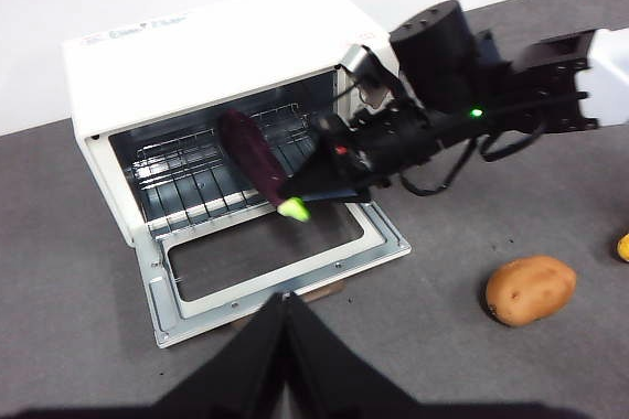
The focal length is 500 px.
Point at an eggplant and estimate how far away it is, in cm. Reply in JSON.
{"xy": [240, 135], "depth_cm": 57.9}
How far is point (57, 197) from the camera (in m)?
0.733
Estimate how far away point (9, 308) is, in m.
0.605
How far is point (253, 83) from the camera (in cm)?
52.1
